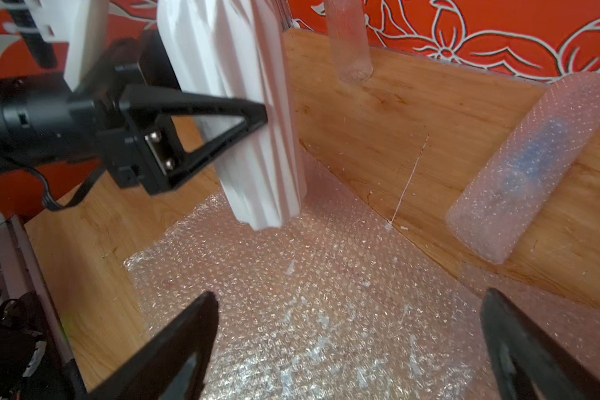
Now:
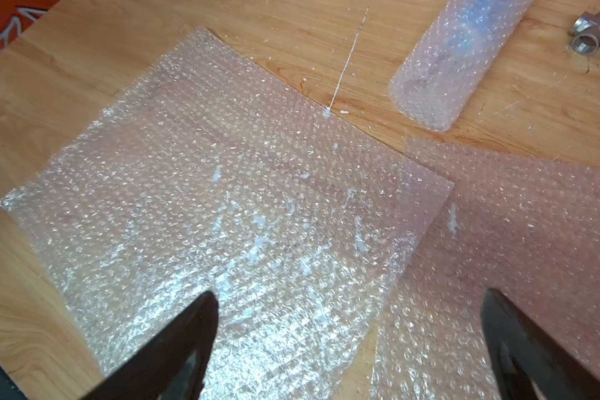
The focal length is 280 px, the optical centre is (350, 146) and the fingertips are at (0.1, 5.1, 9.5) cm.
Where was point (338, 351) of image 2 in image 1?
out of view
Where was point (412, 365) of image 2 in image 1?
out of view
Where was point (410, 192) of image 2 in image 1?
[464, 320]
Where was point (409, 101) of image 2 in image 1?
[464, 228]
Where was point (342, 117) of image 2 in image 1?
[402, 233]
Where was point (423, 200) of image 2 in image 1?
[477, 332]
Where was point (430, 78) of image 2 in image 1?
[485, 219]
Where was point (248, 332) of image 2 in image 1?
out of view
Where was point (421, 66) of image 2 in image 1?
[477, 207]
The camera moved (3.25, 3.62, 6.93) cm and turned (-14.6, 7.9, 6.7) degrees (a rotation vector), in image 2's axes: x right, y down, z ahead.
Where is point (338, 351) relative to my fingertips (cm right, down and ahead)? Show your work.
Match in image 1: out of view, so can't triangulate
Depth by eye ≈ 22.9 cm
Right of the camera ≈ -1.0 cm
Down from the camera ≈ 15.7 cm
From the fingertips = (right, down, depth) − fingertips = (-1.0, 15.7, 22.9) − (0.1, 5.1, 9.5) = (-1.1, 10.6, 13.4) cm
Between the fingers? no
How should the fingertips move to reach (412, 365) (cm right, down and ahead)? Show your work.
Match in image 1: out of view, so can't triangulate
Depth by eye ≈ 21.9 cm
Right of the camera ≈ 4.8 cm
Down from the camera ≈ 16.1 cm
From the fingertips = (right, down, depth) − fingertips = (4.8, 16.1, 21.9) − (0.1, 5.1, 9.5) = (4.7, 11.0, 12.4) cm
Between the fingers? no
